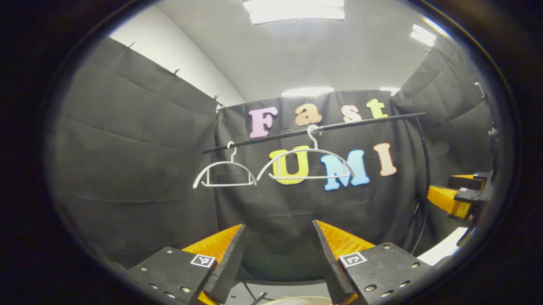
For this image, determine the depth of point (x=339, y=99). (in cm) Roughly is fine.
121 cm
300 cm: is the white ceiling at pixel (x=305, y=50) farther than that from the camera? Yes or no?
No
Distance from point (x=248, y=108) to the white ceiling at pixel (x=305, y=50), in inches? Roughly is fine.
73 in
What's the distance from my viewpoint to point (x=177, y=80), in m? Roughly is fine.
1.00 m
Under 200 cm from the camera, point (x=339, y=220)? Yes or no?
Yes
